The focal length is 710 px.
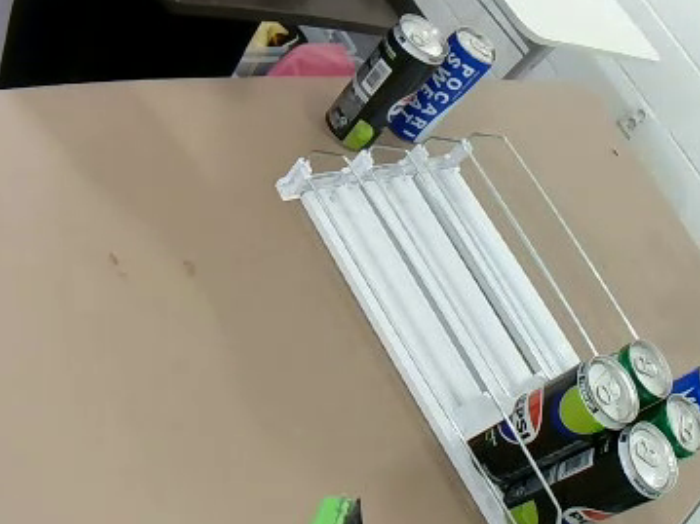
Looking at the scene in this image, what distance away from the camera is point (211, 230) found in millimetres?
547

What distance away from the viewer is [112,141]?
0.538 meters

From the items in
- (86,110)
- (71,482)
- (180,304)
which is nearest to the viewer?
(71,482)

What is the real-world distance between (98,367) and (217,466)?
0.101 meters

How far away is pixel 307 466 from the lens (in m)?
0.480

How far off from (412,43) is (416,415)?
31.8 cm

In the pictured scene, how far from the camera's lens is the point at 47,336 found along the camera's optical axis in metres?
0.432

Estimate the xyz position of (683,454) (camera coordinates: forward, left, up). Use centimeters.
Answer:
(48.5, -25.3, -14.8)

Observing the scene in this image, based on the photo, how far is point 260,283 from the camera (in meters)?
0.544

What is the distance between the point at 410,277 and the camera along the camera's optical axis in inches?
24.50

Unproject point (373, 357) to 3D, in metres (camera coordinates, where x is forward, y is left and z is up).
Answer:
(0.565, -0.018, -0.077)

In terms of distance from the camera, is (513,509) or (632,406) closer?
(632,406)

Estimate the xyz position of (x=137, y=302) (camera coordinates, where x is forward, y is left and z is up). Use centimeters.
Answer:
(48.1, 14.9, -2.7)

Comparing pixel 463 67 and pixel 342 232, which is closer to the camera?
pixel 342 232

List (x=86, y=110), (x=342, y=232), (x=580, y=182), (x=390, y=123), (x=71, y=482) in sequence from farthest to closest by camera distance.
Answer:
(x=580, y=182) → (x=390, y=123) → (x=342, y=232) → (x=86, y=110) → (x=71, y=482)

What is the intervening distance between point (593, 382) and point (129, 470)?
0.312 metres

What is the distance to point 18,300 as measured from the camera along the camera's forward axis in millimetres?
433

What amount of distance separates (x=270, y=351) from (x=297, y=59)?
1.509 meters

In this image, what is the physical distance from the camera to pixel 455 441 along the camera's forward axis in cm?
54.9

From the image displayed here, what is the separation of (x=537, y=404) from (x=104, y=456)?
0.299 m

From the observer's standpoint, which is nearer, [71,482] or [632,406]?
[71,482]

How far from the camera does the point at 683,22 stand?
1.851 m

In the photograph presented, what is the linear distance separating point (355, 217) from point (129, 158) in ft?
0.676
